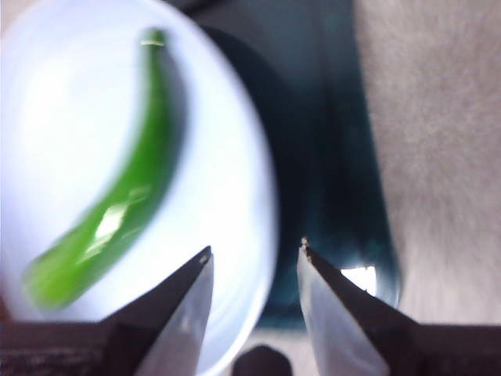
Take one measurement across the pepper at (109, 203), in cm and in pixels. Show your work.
True span ≈ 14.1 cm
Endpoints: (57, 307), (173, 77)
Span in the image = √((173 - 57)² + (307 - 77)²) = 258 px
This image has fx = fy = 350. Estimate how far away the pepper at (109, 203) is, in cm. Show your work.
Distance from the camera = focal length × true span / span in the image = 350 × 14.1 / 258 = 19.1 cm
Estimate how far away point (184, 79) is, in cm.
16.8
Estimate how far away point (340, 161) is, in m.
0.143
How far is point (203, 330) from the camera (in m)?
0.114
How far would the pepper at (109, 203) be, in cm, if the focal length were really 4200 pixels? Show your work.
Distance from the camera = focal length × true span / span in the image = 4200 × 14.1 / 258 = 229.5 cm
